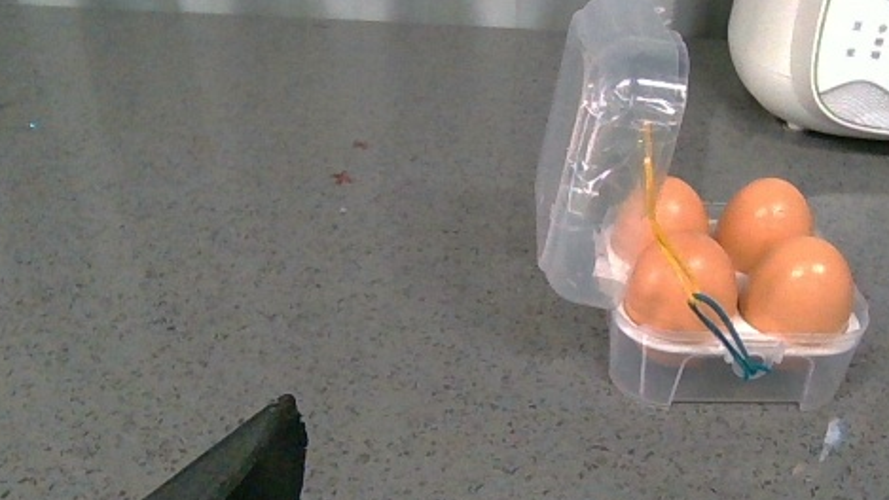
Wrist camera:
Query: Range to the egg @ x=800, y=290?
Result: The egg @ x=800, y=290 lies at roughly 276 mm from the camera.
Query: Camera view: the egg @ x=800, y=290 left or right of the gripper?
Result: For alignment with the egg @ x=800, y=290, the direction of travel is right.
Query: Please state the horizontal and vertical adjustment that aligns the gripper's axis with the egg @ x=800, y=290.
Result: The alignment correction needed for the egg @ x=800, y=290 in gripper coordinates is 85 mm to the right and 77 mm down.
